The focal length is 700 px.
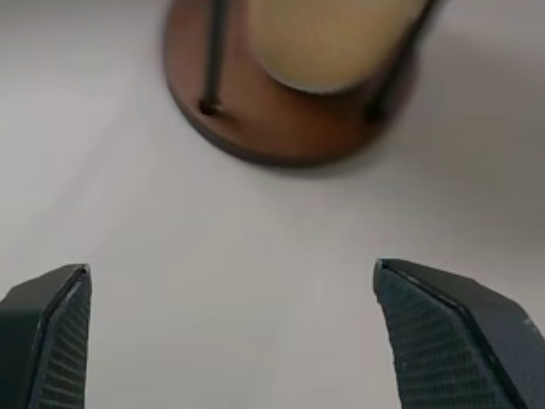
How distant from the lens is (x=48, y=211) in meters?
0.258

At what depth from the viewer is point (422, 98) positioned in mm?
305

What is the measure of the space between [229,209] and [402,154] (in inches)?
2.96

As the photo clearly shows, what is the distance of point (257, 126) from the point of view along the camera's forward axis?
0.275 meters

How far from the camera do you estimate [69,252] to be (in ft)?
0.834

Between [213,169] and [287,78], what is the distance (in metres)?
0.046

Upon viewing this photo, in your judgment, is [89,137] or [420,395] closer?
[420,395]

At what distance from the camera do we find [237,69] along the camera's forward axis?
282 millimetres

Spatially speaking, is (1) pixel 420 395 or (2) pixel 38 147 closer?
(1) pixel 420 395

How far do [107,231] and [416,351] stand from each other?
0.186 metres

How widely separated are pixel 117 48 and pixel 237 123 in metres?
0.064

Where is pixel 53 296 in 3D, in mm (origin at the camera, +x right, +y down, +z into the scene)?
(-26, 11, 81)

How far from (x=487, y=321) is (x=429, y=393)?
0.014 m

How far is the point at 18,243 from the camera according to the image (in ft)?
0.826

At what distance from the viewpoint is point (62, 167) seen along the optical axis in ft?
0.872

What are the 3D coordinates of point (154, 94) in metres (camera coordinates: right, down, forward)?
(-0.049, -0.046, 0.285)

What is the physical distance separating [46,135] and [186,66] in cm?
6.3

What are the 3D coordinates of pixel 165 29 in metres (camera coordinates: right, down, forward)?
(-0.045, -0.073, 0.287)

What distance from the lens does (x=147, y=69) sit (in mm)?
289

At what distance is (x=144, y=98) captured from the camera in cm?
28.4
